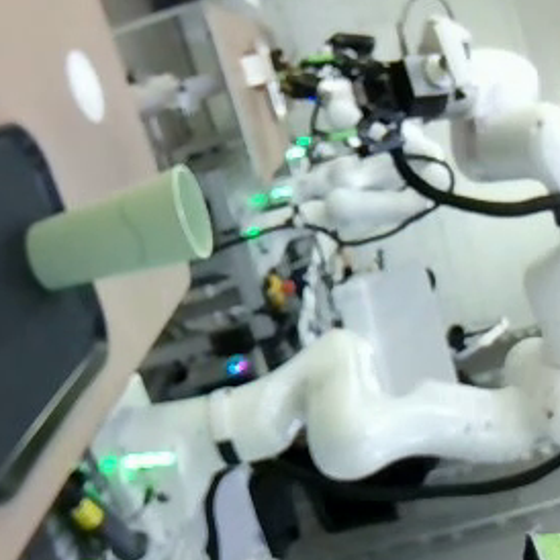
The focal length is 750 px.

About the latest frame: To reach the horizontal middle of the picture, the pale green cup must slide right.
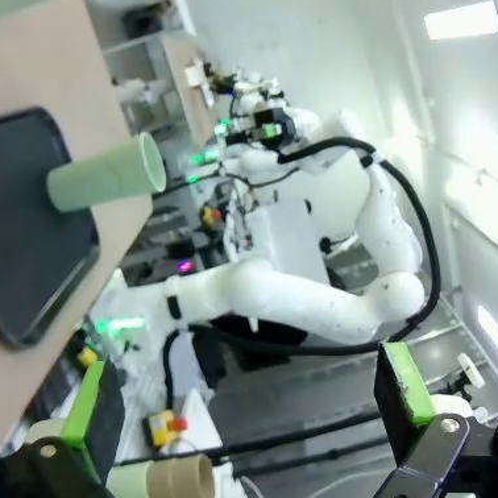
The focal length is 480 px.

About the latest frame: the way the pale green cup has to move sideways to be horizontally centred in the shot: right.
